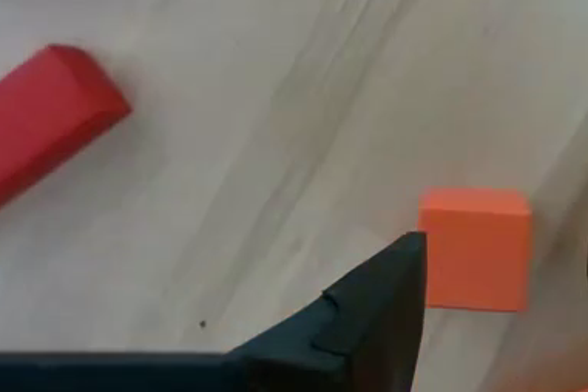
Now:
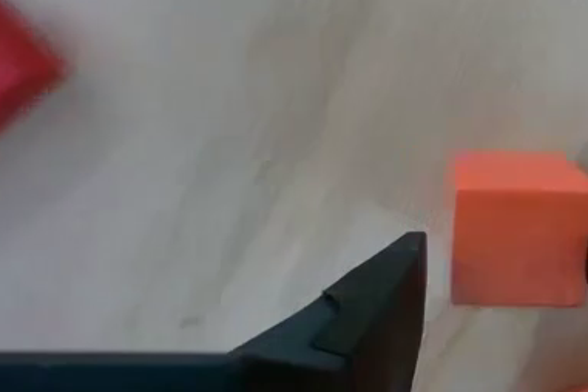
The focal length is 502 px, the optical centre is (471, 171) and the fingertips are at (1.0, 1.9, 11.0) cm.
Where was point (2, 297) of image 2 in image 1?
[44, 297]
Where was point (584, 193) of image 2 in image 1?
[527, 216]
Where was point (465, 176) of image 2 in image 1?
[434, 199]
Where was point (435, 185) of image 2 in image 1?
[408, 213]
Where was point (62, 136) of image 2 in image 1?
[117, 162]
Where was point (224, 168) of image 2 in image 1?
[240, 194]
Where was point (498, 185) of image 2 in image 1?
[458, 206]
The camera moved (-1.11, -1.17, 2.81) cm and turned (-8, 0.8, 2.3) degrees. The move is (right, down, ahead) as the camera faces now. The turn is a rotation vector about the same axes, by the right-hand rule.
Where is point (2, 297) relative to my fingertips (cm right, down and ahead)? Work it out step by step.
Same point in image 1: (44, 297)
Lens distortion: small
Without the rotation = (44, 297) rotated by (8, -0.8, -2.3) degrees = (48, 242)
Parallax in y = 242 - 297 = -55 px
Pixels from centre = 242 - 171 = 71 px
Depth = (focal length * move down - pixels from centre * move ahead) / parallax = (502 * (-1.17) - 71 * 2.81) / (-55) = (-587.34 - 199.51) / (-55) = -786.85 / (-55) = 14.3 cm
Right of the camera ~ -13.6 cm
Down from the camera ~ 3.6 cm
From the fingertips = (right, down, depth) - fingertips = (-13.6, 3.6, 14.3) - (1.0, 1.9, 11.0) = (-14.6, 1.7, 3.3) cm
Between the fingers? no
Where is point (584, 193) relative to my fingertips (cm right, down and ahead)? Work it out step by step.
Same point in image 1: (527, 216)
Lens distortion: small
Without the rotation = (527, 216) rotated by (8, -0.8, -2.3) degrees = (520, 144)
Parallax in x = 520 - 584 = -64 px
Pixels from centre = 520 - 471 = 49 px
Depth = (focal length * move right - pixels from centre * move ahead) / parallax = (502 * (-1.11) - 49 * 2.81) / (-64) = (-557.22 - 137.69) / (-64) = -694.91 / (-64) = 10.9 cm
Right of the camera = (x - centre x) * depth / focal length = (584 - 471) * 10.9 / 502 = 2.5 cm
Down from the camera = (y - centre y) * depth / focal length = (193 - 171) * 10.9 / 502 = 0.5 cm
From the fingertips = (right, down, depth) - fingertips = (2.5, 0.5, 10.9) - (1.0, 1.9, 11.0) = (1.5, -1.4, -0.1) cm
Between the fingers? maybe
